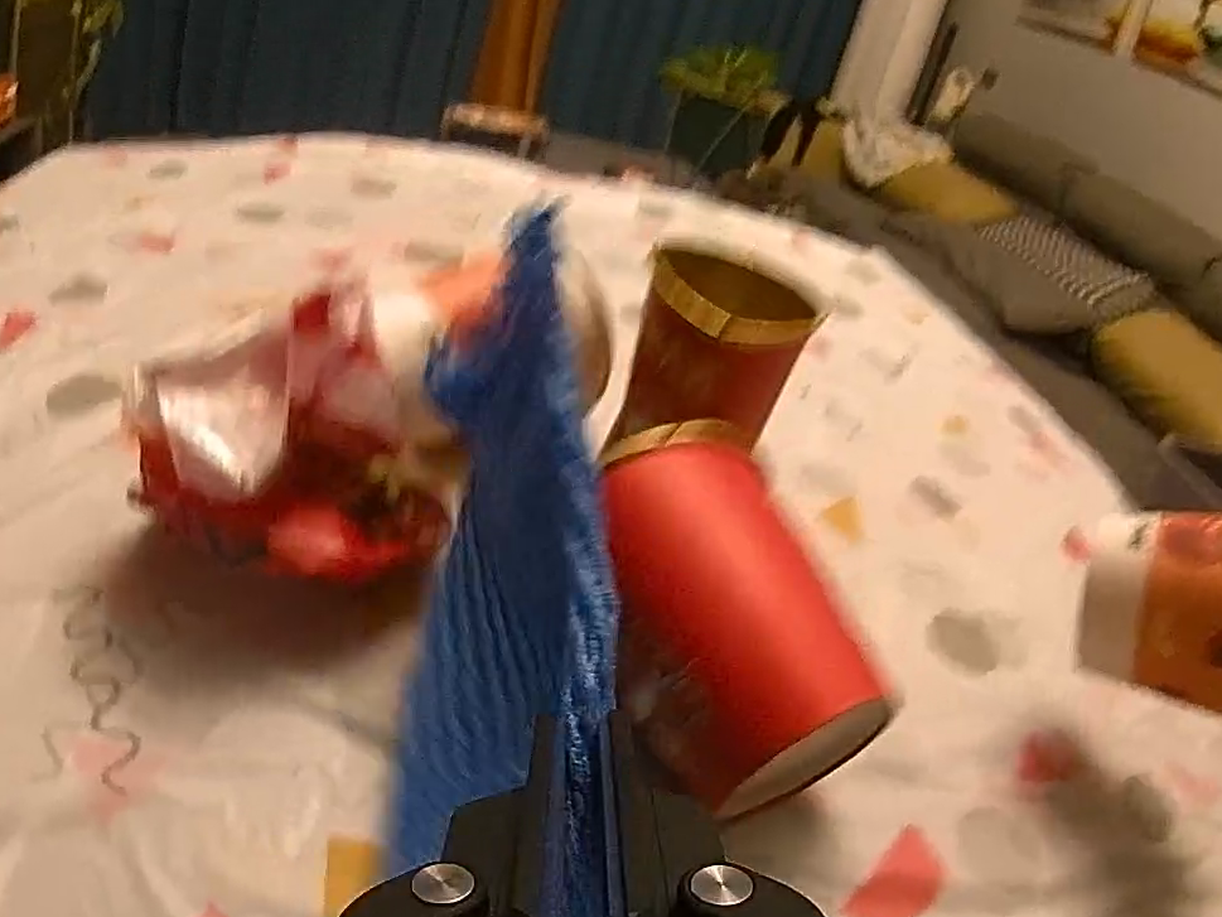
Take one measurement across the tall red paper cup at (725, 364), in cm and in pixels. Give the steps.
Actual span ≈ 4.8 cm
Edges: (637, 343), (785, 379)
Span in the image = √((785 - 637)² + (379 - 343)²) = 152 px
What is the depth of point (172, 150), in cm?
48.8
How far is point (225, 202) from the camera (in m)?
0.42
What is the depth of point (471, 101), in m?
2.77
